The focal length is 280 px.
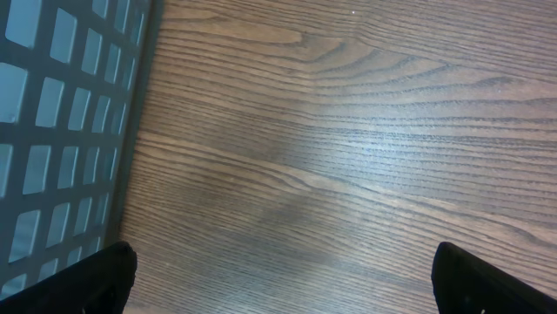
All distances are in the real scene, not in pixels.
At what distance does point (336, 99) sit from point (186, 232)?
0.187 meters

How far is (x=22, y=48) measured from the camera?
0.427 ft

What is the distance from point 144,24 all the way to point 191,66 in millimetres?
53

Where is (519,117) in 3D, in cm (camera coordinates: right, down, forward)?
(20.9, -3.6, 24.4)

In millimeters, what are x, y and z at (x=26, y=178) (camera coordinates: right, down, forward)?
(-132, 11, 146)

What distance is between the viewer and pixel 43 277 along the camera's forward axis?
16.9 cm

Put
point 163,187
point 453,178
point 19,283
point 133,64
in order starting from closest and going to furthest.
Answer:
point 19,283 < point 133,64 < point 453,178 < point 163,187

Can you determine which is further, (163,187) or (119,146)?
(163,187)

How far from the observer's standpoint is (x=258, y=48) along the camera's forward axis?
0.265 metres

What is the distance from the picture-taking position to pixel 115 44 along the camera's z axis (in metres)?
0.197

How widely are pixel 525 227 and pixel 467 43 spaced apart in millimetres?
168

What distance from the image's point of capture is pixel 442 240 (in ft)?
0.814

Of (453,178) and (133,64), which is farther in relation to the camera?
(453,178)

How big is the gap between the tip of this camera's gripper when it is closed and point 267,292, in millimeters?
189

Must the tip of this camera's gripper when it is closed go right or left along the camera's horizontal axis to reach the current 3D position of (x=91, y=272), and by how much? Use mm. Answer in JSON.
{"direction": "left", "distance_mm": 50}

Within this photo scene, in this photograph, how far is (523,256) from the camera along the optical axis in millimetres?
242

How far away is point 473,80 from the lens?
24.8 cm

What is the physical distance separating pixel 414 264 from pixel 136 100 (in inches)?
11.47

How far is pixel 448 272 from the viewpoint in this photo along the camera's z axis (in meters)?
0.078

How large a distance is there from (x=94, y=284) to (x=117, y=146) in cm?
17.4

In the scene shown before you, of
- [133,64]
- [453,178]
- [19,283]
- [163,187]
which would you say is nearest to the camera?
[19,283]

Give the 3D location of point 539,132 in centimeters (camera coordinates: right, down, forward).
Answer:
(22.5, -2.2, 24.2)

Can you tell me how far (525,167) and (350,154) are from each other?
0.494 feet

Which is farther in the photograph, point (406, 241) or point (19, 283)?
point (406, 241)

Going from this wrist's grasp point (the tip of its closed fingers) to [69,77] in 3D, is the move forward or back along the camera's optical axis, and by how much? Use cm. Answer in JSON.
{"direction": "forward", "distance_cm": 6.5}

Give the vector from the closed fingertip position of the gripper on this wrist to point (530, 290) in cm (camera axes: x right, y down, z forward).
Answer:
(5.5, -0.5, -3.5)

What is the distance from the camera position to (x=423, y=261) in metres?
0.249
